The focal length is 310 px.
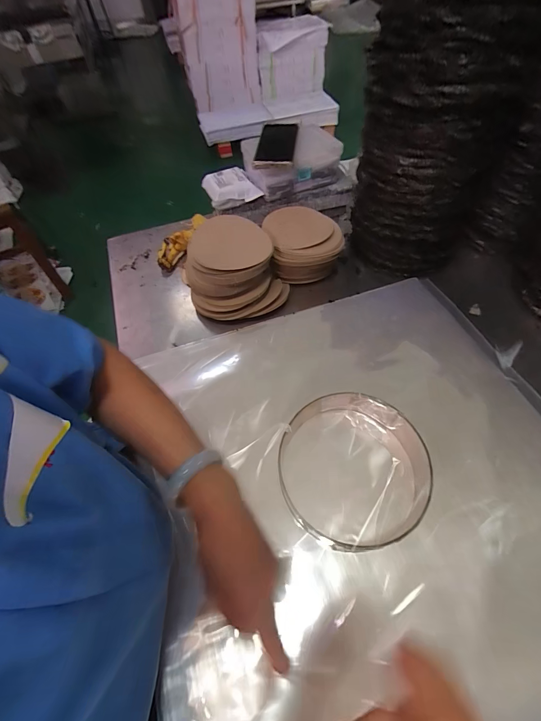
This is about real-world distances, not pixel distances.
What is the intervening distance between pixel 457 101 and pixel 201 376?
0.513m

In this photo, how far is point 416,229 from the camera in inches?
20.69

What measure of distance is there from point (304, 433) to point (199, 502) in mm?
200

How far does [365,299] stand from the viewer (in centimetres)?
58.5

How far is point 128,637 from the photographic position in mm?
247

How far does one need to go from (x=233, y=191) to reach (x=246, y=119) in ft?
6.017

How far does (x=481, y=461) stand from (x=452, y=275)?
42.5 centimetres

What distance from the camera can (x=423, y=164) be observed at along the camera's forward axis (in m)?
0.449

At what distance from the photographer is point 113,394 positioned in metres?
0.326

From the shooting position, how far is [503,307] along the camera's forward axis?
1.951 feet

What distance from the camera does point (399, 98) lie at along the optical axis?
0.414 metres

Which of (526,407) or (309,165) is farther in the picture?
(309,165)

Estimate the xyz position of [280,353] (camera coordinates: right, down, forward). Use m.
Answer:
(0.017, -0.013, 0.537)

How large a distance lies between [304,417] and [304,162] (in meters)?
0.483

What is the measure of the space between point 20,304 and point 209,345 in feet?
0.915

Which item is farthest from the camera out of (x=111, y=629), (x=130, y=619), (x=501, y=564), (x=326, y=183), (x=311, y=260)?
(x=326, y=183)

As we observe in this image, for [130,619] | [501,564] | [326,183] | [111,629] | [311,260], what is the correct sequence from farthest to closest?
[326,183] → [311,260] → [501,564] → [130,619] → [111,629]

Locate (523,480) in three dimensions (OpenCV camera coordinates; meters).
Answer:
(0.347, 0.164, 0.426)

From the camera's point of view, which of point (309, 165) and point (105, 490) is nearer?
point (105, 490)

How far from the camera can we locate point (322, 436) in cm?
45.2

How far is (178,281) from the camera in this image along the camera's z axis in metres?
0.635

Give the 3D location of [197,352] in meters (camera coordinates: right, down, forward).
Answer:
(-0.124, -0.013, 0.533)

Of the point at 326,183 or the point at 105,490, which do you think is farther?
the point at 326,183
